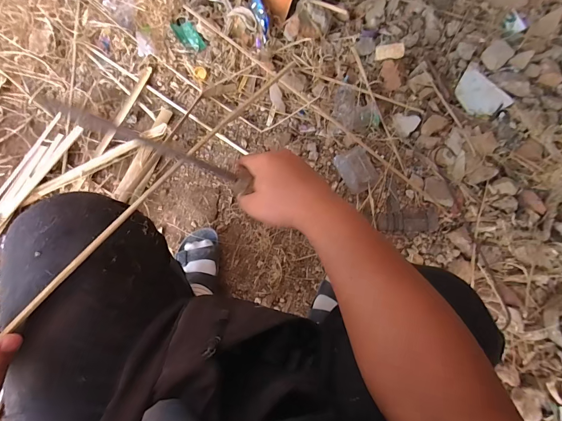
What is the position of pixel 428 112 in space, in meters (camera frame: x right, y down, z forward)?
(0.430, -0.285, 0.903)

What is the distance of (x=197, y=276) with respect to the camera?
2.297 ft

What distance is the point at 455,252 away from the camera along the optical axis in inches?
30.87

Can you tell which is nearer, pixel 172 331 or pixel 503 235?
pixel 172 331

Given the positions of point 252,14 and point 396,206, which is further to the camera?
point 252,14

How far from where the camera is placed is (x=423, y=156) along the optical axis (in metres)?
0.877

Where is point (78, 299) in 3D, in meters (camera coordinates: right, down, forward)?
(-0.215, 0.095, 0.330)

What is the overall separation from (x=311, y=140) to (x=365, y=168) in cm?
17.4

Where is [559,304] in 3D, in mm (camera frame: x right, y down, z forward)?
(648, 219, 723)

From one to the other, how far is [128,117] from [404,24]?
2.980ft

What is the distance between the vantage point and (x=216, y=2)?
3.080ft

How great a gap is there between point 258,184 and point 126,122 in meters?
0.726

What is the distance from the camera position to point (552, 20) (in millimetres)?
1015

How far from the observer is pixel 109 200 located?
39.2 cm

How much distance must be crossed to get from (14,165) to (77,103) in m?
0.240

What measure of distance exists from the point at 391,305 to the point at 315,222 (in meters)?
0.100

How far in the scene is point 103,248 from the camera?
35.0cm

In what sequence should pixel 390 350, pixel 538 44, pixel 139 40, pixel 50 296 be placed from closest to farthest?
pixel 390 350, pixel 50 296, pixel 139 40, pixel 538 44

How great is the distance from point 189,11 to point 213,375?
1.009 m

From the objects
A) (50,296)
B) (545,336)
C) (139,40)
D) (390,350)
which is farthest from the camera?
(139,40)

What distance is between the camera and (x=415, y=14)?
1011 mm

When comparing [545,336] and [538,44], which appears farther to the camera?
[538,44]

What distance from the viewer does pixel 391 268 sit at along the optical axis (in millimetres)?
272
